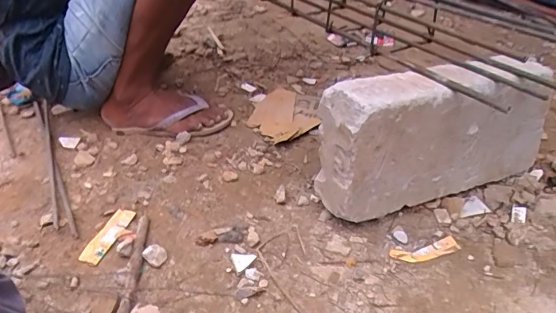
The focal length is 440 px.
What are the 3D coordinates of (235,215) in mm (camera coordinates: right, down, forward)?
(-72, 100, 740)

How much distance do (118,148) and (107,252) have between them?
1.075 feet

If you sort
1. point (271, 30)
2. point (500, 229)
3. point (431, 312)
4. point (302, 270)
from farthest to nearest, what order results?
point (271, 30)
point (500, 229)
point (302, 270)
point (431, 312)

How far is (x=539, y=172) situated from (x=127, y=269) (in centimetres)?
74.4

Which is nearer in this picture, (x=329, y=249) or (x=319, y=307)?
(x=319, y=307)

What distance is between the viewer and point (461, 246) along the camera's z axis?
0.66 m

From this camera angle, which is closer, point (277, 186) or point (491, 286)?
point (491, 286)

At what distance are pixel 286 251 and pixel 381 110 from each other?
0.26 meters

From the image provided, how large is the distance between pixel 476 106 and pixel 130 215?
584mm

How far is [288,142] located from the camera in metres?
0.92

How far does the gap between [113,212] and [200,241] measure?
0.579ft

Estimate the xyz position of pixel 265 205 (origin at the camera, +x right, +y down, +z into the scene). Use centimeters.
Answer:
(-2.2, 8.5, 75.9)

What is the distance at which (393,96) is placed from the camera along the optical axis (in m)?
0.61

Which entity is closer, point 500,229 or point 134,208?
point 500,229

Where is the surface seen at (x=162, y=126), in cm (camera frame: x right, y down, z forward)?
(-25.2, -6.6, 95.3)

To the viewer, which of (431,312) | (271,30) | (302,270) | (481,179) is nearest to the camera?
(431,312)

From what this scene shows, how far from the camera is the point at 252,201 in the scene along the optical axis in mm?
772

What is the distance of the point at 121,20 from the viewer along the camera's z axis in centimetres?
82.0

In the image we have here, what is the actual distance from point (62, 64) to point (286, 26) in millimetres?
1004

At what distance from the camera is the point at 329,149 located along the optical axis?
0.66 metres

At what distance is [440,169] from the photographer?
700 millimetres

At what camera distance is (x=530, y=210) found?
72.9cm

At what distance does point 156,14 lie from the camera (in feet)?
2.84
